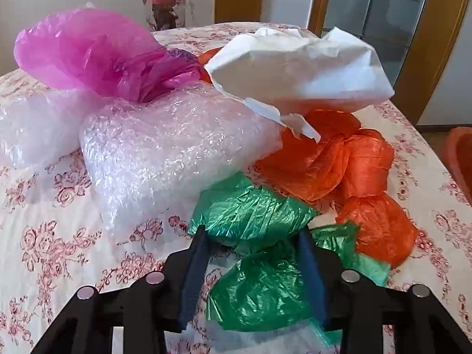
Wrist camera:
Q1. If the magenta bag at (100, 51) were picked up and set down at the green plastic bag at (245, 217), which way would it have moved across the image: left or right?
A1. right

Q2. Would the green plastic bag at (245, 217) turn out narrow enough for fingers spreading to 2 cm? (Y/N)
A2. N

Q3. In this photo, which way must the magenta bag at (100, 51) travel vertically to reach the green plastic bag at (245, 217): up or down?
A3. down

